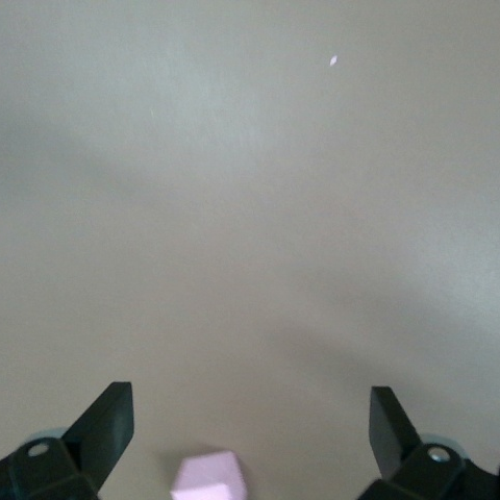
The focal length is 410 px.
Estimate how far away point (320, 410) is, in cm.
49.4
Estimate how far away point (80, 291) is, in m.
0.484
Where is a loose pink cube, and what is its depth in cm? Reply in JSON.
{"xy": [206, 477], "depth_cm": 47.1}
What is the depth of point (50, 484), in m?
0.087
